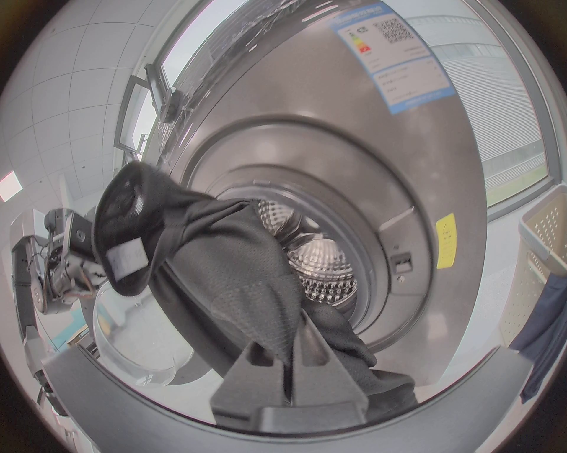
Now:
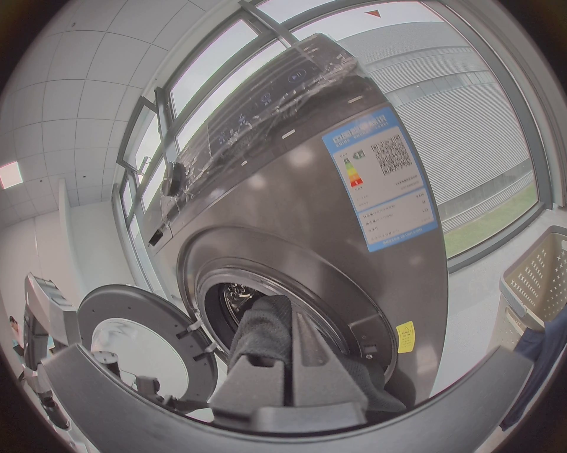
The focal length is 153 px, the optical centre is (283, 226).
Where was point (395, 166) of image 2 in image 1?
[399, 37]
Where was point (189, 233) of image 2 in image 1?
[190, 152]
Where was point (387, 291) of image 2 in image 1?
[420, 166]
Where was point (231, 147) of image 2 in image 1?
[234, 45]
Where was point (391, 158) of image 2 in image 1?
[394, 32]
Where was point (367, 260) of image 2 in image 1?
[392, 124]
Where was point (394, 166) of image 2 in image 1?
[398, 37]
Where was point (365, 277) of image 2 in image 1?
[394, 148]
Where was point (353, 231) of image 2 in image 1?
[371, 93]
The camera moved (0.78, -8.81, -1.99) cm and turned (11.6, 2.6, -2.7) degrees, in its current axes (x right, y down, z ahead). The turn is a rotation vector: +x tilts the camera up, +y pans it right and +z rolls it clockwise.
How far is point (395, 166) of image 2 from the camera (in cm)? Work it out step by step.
In image 1: (399, 37)
Lens distortion: too large to triangulate
Depth ≈ 10.3 cm
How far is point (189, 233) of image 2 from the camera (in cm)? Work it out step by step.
In image 1: (190, 152)
Lens distortion: too large to triangulate
Depth ≈ 23.5 cm
